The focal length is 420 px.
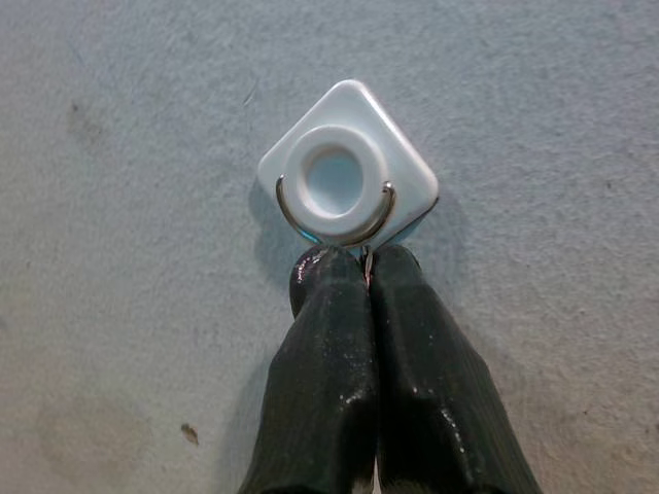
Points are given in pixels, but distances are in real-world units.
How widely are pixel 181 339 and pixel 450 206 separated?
0.384ft

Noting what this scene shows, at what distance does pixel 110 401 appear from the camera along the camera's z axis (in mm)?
194

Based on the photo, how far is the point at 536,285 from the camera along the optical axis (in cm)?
10.6

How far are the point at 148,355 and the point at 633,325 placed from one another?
0.559 ft

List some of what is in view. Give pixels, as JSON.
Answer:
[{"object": "thin key ring", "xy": [367, 266]}]

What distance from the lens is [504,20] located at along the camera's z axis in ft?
0.328

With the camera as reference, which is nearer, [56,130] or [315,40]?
[315,40]

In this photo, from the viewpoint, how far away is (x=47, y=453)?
0.223 meters

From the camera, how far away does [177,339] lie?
0.552 ft

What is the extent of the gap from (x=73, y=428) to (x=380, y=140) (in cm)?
21.1

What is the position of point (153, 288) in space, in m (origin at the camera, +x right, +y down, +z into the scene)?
(-0.070, 0.019, 0.170)

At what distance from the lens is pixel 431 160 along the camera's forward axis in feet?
0.362

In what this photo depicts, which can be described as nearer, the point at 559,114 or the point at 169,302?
the point at 559,114

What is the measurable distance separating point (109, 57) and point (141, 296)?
0.096 metres

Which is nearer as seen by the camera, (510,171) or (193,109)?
(510,171)

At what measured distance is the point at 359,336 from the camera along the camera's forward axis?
67 mm

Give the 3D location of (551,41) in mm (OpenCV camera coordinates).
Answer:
(53, -47, 97)

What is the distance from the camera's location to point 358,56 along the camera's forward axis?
4.54 inches
